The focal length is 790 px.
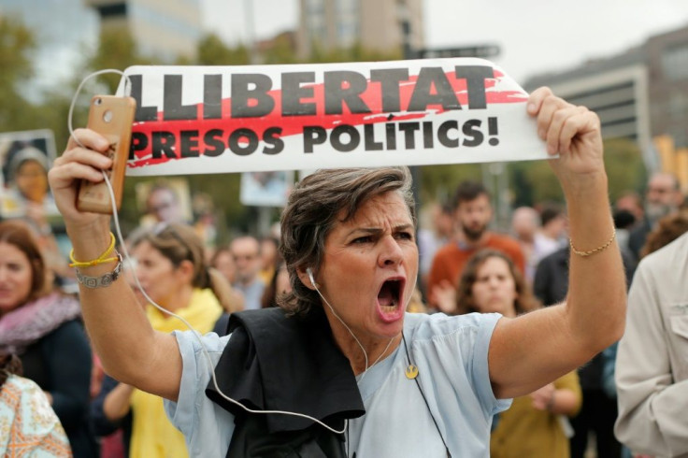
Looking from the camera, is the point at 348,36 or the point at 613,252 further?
the point at 348,36

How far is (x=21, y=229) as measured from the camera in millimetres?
3992

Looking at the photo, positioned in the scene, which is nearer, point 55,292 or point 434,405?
point 434,405

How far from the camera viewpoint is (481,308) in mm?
4574

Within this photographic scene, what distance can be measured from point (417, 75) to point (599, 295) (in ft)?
2.40

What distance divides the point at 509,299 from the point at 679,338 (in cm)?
186

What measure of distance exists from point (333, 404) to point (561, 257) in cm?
435

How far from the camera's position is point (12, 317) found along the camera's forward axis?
3840 mm

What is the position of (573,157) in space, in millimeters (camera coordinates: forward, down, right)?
(1885, -171, 547)

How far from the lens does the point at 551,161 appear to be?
76.6 inches

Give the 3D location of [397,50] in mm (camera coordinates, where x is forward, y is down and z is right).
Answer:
(39094, -8855, 2659)

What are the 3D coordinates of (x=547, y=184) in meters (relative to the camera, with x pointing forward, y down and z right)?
(79.75, -4.48, 20.52)

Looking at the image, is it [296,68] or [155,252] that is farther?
[155,252]

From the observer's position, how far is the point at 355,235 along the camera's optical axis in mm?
2168

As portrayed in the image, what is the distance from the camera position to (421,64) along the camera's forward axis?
82.9 inches

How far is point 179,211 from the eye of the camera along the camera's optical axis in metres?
10.4

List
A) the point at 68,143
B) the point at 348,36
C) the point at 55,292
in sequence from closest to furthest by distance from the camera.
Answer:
the point at 68,143
the point at 55,292
the point at 348,36

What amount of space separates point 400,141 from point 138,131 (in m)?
0.67

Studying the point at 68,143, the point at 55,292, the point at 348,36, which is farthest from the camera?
the point at 348,36

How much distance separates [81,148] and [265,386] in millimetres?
752

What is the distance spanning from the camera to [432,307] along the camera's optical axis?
6.28m

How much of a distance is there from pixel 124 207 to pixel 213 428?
3105 cm

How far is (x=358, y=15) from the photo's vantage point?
6625cm
